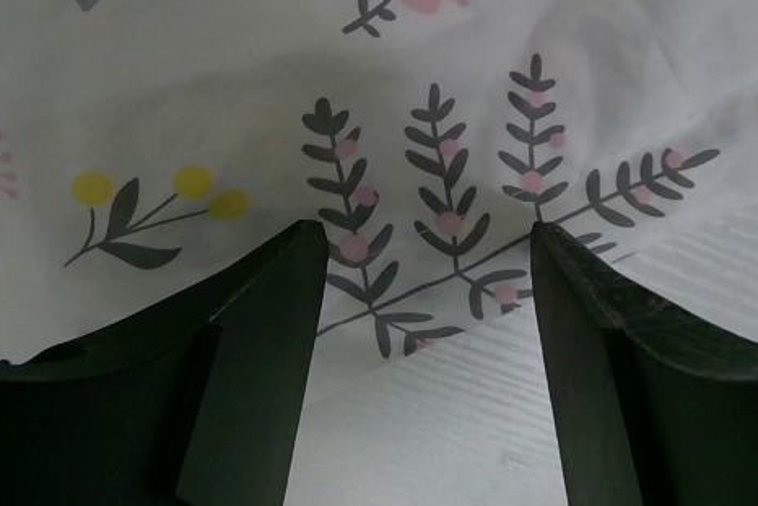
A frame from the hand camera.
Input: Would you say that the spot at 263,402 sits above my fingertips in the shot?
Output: no
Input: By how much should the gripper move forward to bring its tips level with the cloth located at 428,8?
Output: 32 mm
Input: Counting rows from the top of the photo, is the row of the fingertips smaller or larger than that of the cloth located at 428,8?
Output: larger
